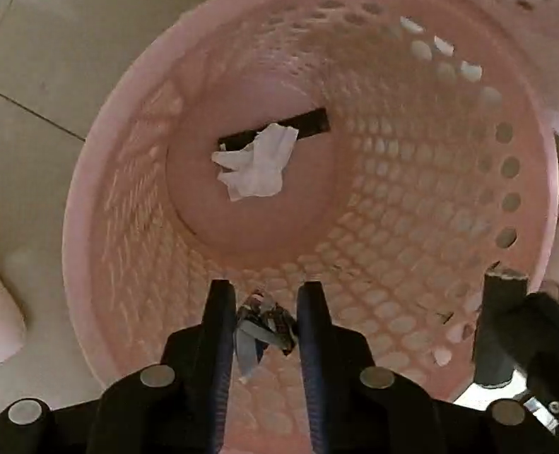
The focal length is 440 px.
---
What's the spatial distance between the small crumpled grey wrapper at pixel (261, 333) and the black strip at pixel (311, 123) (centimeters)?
They're about 27.5 centimeters apart.
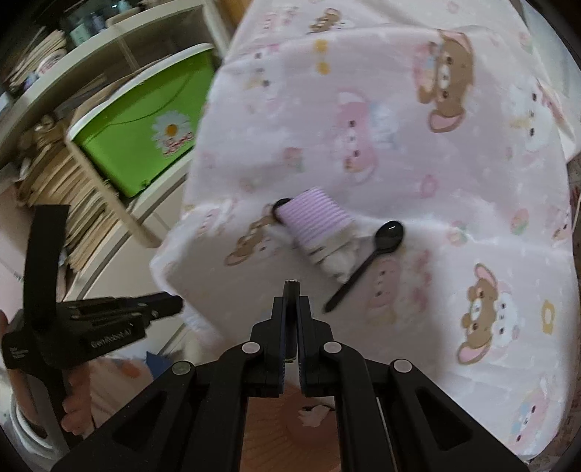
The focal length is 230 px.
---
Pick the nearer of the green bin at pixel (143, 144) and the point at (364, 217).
It's the point at (364, 217).
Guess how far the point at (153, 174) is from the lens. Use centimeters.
It's roughly 50.7 centimeters from the lens.
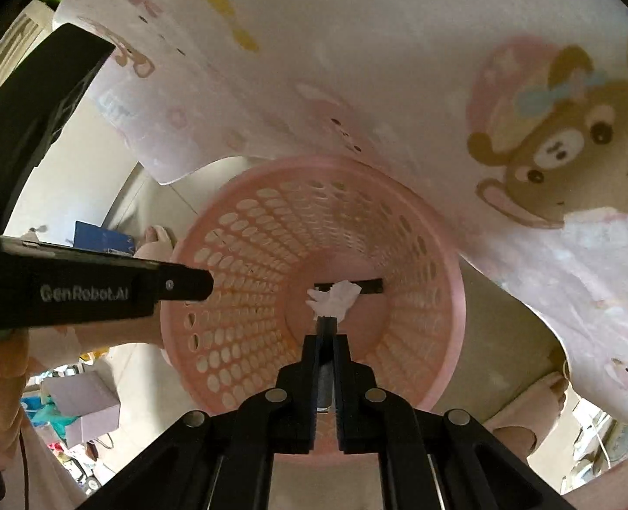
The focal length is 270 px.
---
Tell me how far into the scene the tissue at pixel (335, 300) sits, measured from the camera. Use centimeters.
It's about 37.4 centimeters away.
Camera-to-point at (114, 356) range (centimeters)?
About 49.6 centimeters from the camera.
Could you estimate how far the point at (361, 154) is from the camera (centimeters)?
14.9 centimeters from the camera.
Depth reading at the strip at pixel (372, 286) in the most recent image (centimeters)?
It's 37.9 centimeters away.
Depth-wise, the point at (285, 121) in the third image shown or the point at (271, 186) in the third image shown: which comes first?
The point at (285, 121) in the third image shown is in front.
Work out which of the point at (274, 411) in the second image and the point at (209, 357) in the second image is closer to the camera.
The point at (274, 411) in the second image, it seems.
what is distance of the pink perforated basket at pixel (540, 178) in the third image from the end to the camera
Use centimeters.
Its depth is about 20.3 centimeters.
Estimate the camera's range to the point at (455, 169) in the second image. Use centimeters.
Somewhere near 15.7 centimeters.
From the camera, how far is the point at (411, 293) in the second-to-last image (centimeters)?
Somewhere near 17.4 centimeters.
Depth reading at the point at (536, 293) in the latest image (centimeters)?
Depth: 12.3 centimeters.
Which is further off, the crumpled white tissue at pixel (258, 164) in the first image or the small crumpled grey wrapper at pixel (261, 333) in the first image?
The crumpled white tissue is deeper.
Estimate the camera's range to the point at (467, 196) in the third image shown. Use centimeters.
9.8 centimeters.
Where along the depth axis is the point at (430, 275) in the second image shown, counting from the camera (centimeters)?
About 17.7 centimeters.
